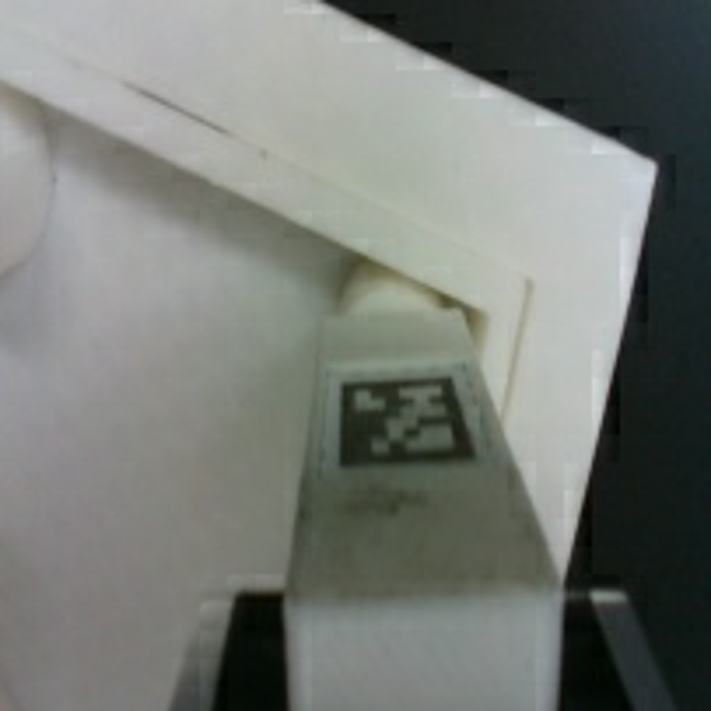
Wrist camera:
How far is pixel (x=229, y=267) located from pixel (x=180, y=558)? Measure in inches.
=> 2.2
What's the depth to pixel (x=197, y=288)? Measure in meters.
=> 0.158
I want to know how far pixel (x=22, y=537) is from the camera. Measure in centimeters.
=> 17.9
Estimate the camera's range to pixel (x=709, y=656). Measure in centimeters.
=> 16.1
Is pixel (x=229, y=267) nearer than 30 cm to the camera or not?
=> yes
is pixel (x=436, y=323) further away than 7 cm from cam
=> yes
